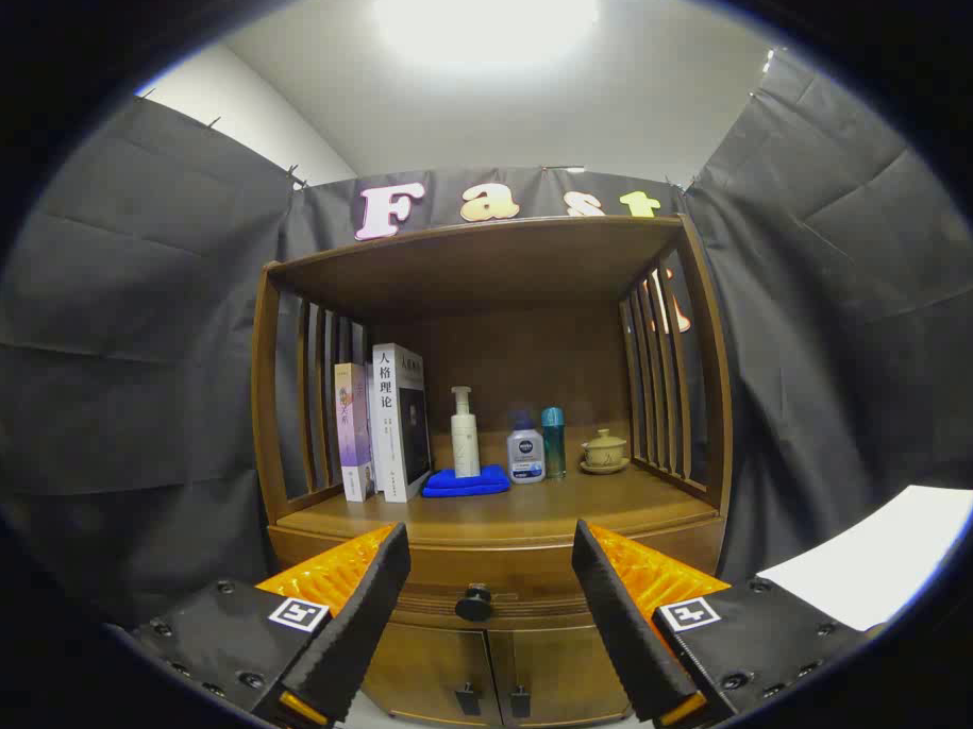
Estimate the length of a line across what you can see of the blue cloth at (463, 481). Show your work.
True size: about 12.9 cm
Opposite edges: (425, 486), (506, 477)
Size in pixels = sqrt((506 - 425)^2 + (486 - 477)^2) = 81 px
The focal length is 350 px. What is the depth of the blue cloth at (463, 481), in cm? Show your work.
Depth = focal length * true size / size in pixels = 350 * 12.9 / 81 = 55.7 cm
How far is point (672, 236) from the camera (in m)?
0.381
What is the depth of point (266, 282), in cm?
37.9
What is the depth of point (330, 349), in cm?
54.6
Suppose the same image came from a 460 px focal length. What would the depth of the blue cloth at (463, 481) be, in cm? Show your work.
Depth = focal length * true size / size in pixels = 460 * 12.9 / 81 = 73.3 cm
